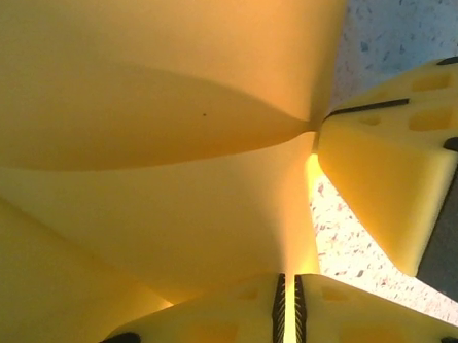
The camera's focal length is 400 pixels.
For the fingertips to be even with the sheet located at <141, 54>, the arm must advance 0.7 cm.
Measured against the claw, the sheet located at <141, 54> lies left.
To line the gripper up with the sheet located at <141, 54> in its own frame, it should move 2.8 cm left and 5.4 cm up.
